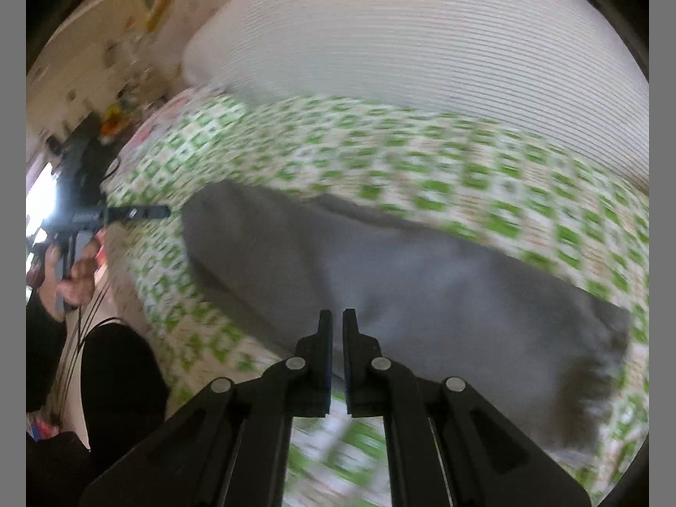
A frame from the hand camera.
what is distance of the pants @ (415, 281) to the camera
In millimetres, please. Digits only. 175
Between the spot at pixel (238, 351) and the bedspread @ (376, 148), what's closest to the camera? spot at pixel (238, 351)
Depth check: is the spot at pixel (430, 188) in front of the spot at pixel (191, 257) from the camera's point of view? Yes
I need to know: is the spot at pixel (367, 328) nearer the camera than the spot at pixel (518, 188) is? Yes
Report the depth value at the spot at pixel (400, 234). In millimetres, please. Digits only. 200
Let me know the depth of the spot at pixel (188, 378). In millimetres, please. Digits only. 188
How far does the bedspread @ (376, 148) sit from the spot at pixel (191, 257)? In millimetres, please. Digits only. 306
